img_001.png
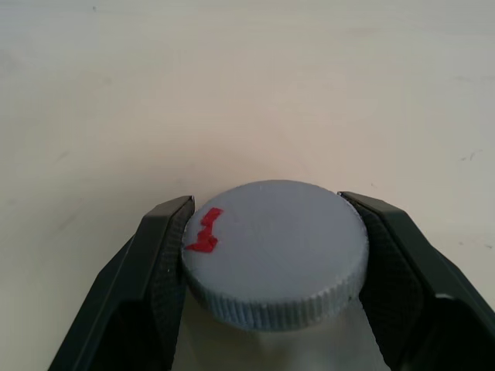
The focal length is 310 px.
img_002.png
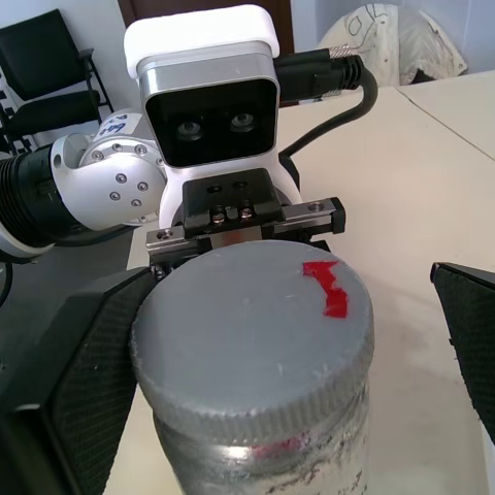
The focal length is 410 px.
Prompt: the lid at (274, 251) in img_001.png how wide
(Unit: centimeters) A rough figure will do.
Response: 4

